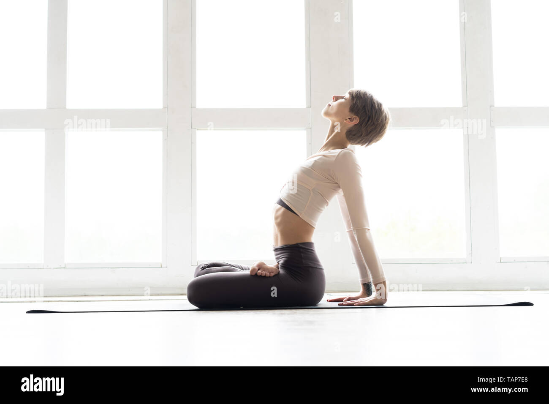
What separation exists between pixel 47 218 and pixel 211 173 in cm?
133

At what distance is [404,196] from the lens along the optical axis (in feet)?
11.6

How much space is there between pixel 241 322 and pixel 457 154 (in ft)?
8.91

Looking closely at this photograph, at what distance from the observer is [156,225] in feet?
11.4

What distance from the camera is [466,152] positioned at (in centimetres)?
349

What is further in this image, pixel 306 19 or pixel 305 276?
pixel 306 19

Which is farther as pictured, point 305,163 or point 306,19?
point 306,19

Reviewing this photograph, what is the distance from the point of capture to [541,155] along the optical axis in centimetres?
358

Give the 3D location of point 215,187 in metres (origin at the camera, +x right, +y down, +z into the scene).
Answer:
(-0.49, -0.12, 3.51)

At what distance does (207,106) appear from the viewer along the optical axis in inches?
141

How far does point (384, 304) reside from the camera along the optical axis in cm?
201

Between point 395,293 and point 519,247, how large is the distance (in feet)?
4.09

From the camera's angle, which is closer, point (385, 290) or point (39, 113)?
point (385, 290)

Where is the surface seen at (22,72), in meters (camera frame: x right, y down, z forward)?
(-2.09, -1.07, 3.54)

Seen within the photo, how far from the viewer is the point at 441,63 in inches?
143

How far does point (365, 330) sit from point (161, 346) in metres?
0.62

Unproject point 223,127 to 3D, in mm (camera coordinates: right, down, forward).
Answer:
(-420, -607, 3510)

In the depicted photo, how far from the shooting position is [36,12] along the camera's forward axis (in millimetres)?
3584

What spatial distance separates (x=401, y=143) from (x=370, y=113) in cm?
162

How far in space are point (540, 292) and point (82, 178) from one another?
3612 mm

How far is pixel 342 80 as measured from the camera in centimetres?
353
